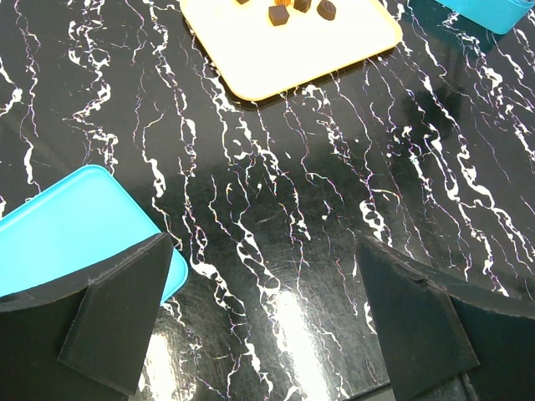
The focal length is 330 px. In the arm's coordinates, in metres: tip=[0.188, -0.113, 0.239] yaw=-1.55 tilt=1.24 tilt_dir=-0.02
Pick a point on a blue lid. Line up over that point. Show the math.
Blue lid: pixel (78, 223)
Spot straight below the gripper: (241, 295)
Gap right in the picture ≈ -0.187 m
Gap up in the picture ≈ 0.074 m
Picture right, in the arm's axes = (cos(yaw), sin(yaw)) = (cos(-1.55), sin(-1.55)) = (0.021, -1.000)
Picture up, in the arm's axes = (-sin(yaw), cos(yaw)) = (1.000, 0.021)
Move = gap right * picture right + gap up * picture up = -0.187 * (0.021, -1.000) + 0.074 * (1.000, 0.021) = (0.070, 0.189) m
New position = tip + move = (0.188, -0.113) + (0.070, 0.189) = (0.258, 0.076) m
Distance to move = sqrt(0.070^2 + 0.189^2) = 0.202 m
Lined up before the move (within 0.02 m)? 0.202 >= 0.02, so no
